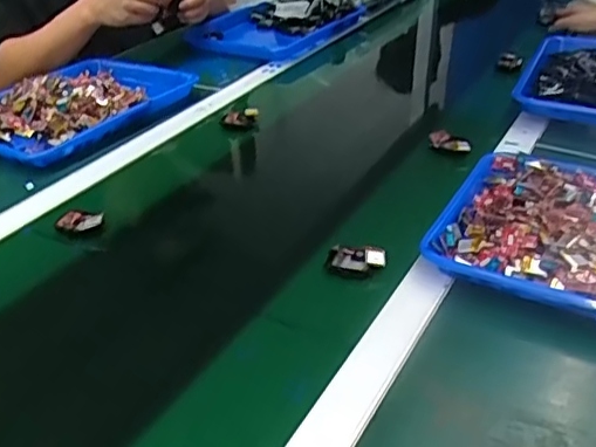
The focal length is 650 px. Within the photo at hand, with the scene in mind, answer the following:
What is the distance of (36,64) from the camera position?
3.573ft

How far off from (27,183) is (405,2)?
978 millimetres

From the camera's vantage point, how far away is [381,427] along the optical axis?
462 mm

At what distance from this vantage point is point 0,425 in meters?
1.118

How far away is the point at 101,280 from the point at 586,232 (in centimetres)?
82.8

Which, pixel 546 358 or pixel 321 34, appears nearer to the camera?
pixel 546 358

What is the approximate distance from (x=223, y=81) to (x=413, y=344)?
27.78 inches

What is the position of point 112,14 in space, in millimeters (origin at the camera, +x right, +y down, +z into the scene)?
(-293, -331, 1029)

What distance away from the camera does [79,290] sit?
114.5cm

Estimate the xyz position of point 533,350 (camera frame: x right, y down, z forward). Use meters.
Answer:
(0.193, 0.104, 0.540)

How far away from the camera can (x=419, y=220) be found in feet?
3.063

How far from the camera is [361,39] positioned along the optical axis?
1390 millimetres

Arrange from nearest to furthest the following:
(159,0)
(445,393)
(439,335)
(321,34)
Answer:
(445,393)
(439,335)
(159,0)
(321,34)

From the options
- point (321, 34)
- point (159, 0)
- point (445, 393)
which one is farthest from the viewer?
point (321, 34)

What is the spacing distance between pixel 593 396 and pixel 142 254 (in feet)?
3.770

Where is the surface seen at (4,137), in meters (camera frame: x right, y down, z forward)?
(-0.385, -0.113, 0.848)

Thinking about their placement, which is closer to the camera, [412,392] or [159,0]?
[412,392]

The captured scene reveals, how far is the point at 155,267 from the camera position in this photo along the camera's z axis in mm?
1501

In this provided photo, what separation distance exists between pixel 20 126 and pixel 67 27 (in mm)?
247

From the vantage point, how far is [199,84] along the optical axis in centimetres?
104.1

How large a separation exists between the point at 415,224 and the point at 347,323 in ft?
0.996

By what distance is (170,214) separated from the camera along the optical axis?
142.5cm

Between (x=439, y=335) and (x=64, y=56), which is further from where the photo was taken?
(x=64, y=56)
